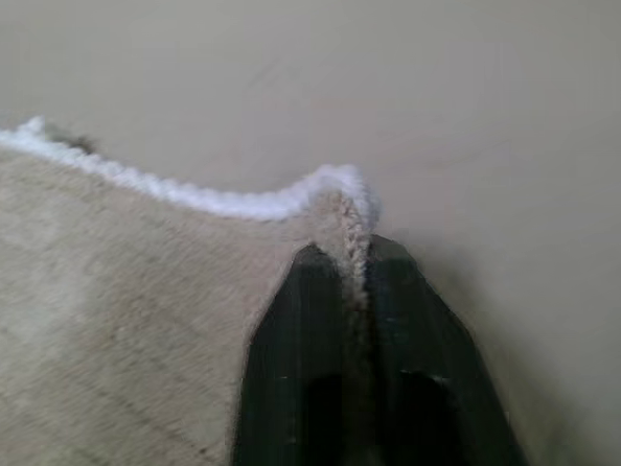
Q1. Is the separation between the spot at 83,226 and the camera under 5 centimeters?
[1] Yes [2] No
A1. 2

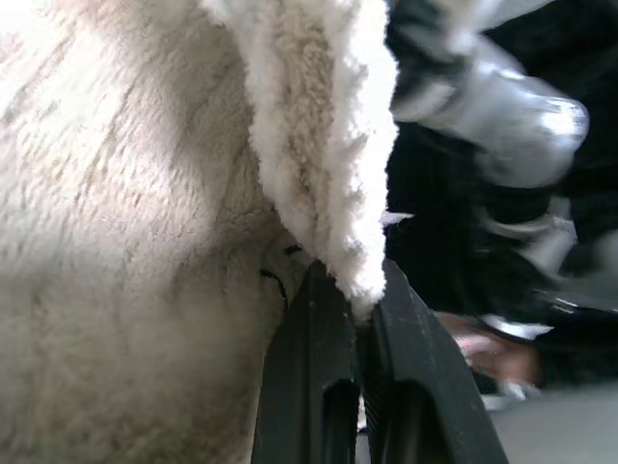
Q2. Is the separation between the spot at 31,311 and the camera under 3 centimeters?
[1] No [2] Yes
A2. 1

